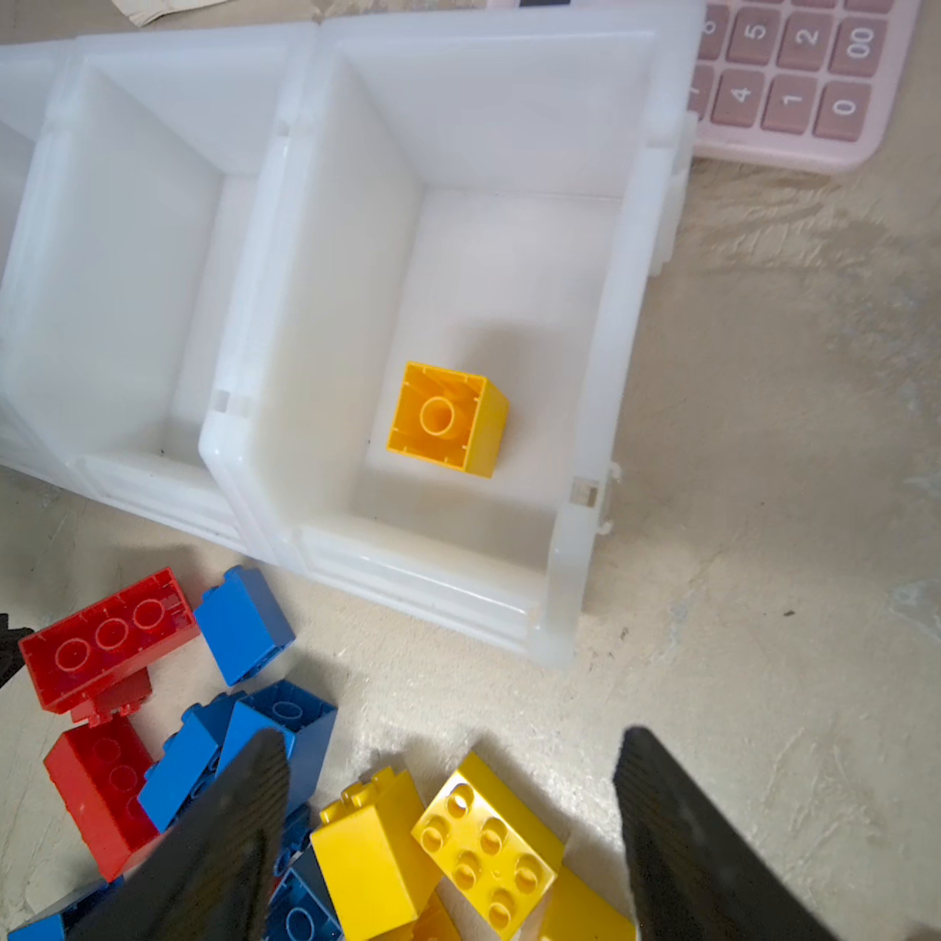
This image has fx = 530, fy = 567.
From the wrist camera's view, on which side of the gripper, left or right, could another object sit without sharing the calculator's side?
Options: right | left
left
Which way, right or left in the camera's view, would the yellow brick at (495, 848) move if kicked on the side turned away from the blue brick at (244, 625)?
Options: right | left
left
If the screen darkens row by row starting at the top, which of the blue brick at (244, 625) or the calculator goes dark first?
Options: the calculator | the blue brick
the calculator
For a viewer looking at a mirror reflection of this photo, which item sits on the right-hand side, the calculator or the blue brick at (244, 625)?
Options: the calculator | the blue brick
the blue brick
